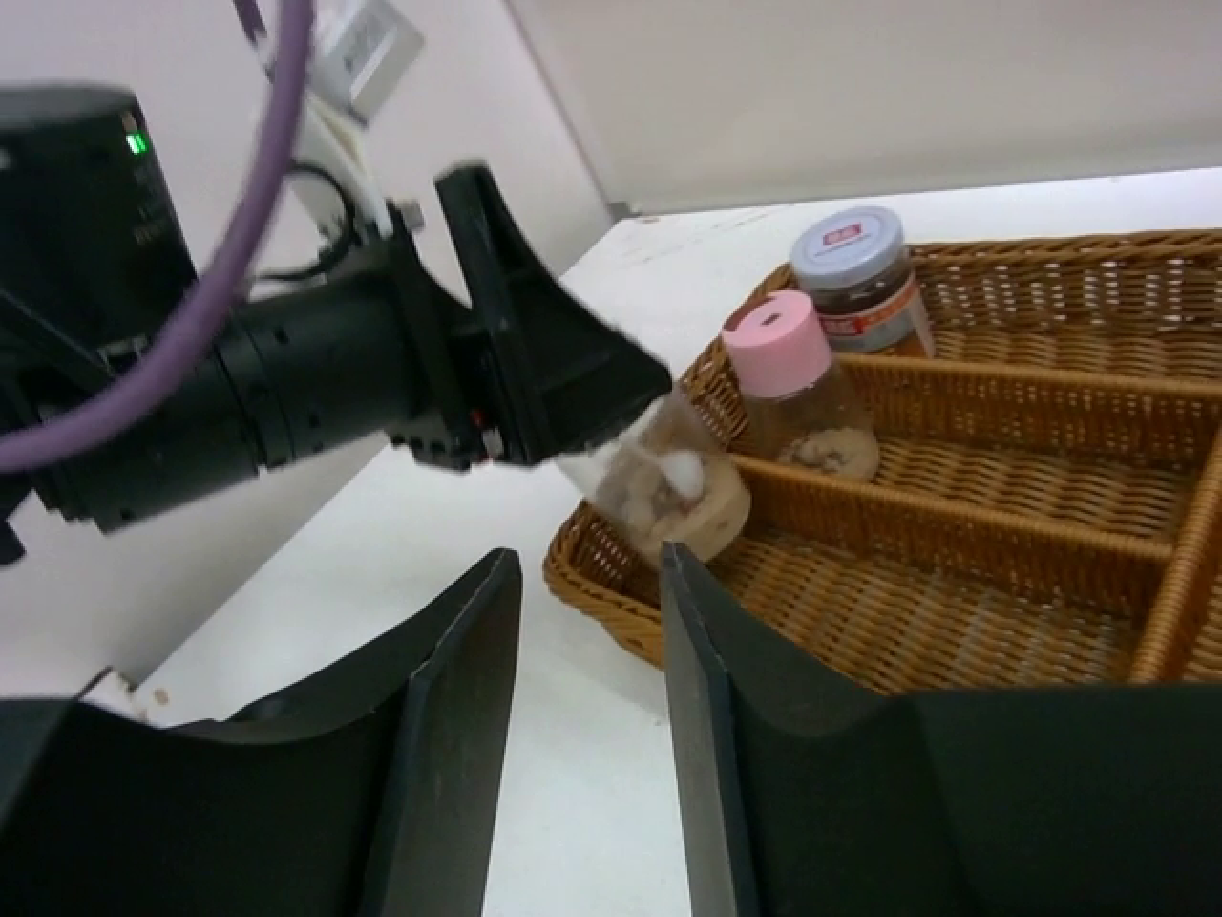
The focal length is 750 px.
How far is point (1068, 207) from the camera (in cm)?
51.1
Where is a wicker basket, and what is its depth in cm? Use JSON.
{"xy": [1028, 539], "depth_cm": 29.0}
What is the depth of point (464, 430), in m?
0.256
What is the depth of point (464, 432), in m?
0.256
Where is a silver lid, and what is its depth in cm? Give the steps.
Pixel: (850, 247)
Endpoints: (793, 270), (901, 227)
Span in the image = √((901 - 793)² + (270 - 227)²) = 116 px
Real span ≈ 5.9 cm
Depth = focal length · real span / span in the image = 750 · 5.9 / 116 = 38.1 cm
